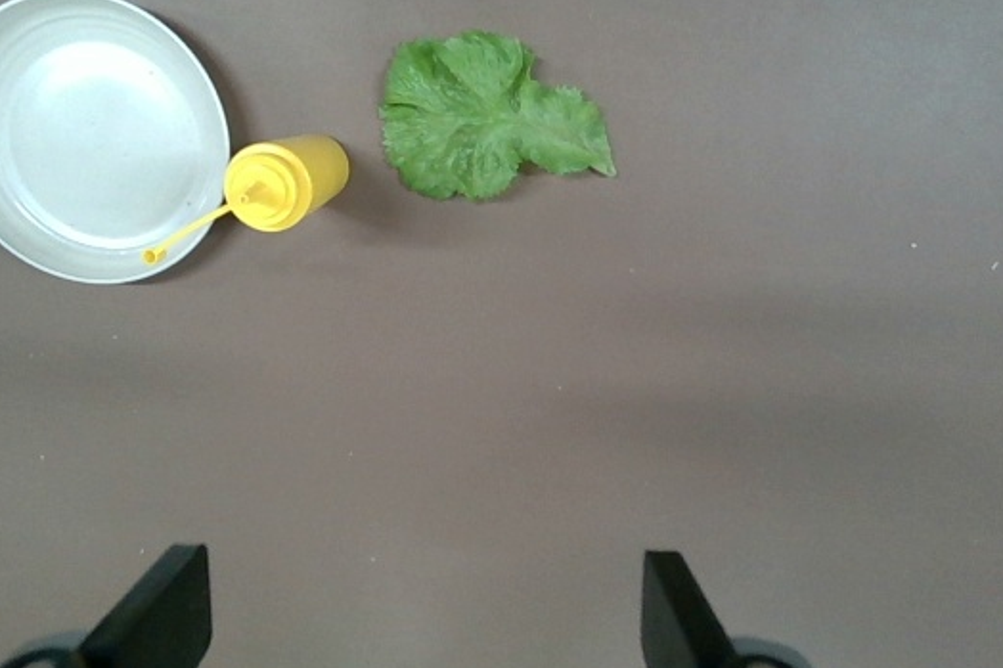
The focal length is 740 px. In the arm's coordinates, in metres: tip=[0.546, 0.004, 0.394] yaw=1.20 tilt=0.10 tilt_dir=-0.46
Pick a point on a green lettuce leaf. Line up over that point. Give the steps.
Green lettuce leaf: at (466, 111)
Going straight down, the gripper lands at: (466, 262)
Offset right in the image ≈ 0.001 m
Offset up in the image ≈ 0.108 m
Image right, in the arm's axes = (cos(yaw), sin(yaw)) = (cos(1.20), sin(1.20)) = (0.362, 0.932)
Image up, in the arm's axes = (-sin(yaw), cos(yaw)) = (-0.932, 0.362)
Move = offset right × image right + offset up × image up = 0.001 × (0.362, 0.932) + 0.108 × (-0.932, 0.362) = (-0.100, 0.040) m
Goal = tip + move = (0.546, 0.004) + (-0.100, 0.040) = (0.446, 0.044) m
Distance to move = √((-0.100)² + 0.040²) = 0.108 m
Lined up to begin with (within 0.02 m)? 0.108 ≥ 0.02, so no
